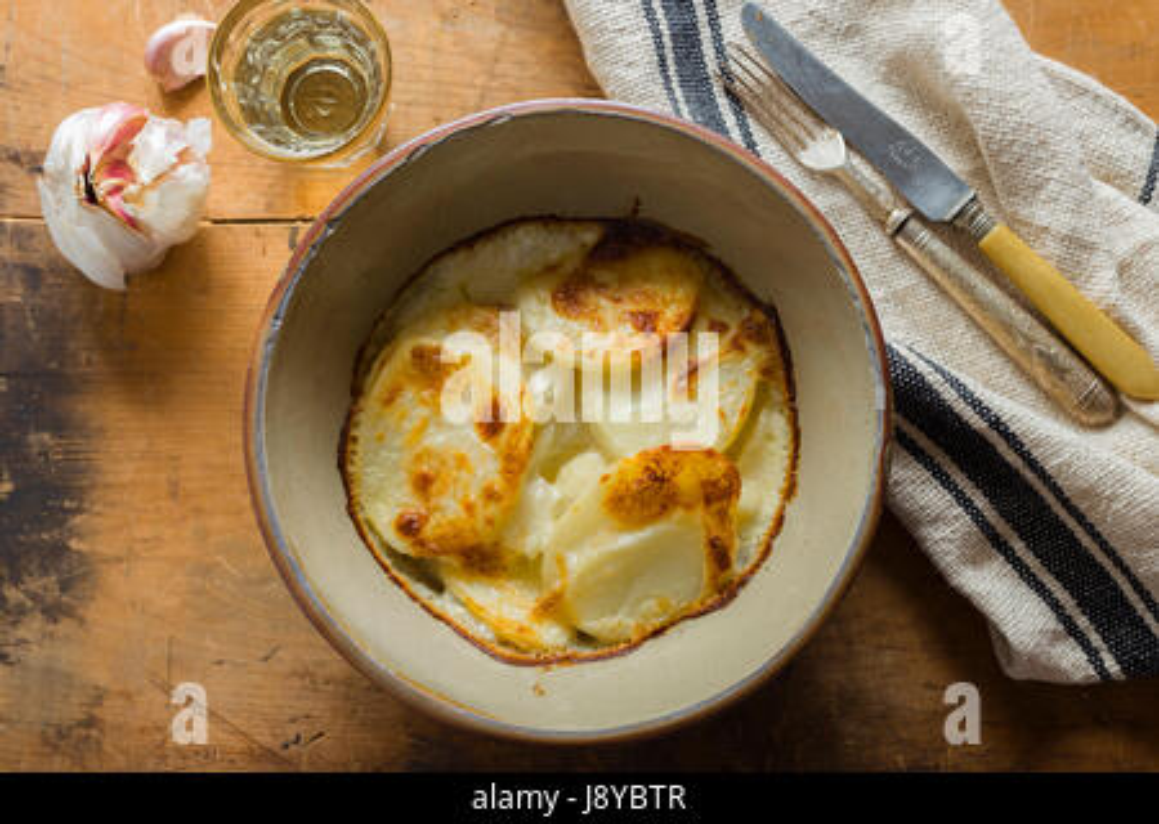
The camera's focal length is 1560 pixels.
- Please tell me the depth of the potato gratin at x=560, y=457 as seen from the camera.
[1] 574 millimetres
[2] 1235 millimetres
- [1]
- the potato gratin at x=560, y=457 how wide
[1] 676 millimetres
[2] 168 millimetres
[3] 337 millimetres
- [2]
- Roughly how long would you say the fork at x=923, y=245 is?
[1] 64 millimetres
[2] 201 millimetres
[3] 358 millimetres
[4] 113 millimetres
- [2]
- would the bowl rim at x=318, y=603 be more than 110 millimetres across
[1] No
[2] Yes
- [2]
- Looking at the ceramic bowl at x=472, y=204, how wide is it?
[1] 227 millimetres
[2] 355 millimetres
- [1]
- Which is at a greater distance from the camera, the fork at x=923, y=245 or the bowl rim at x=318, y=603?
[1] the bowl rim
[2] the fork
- [2]
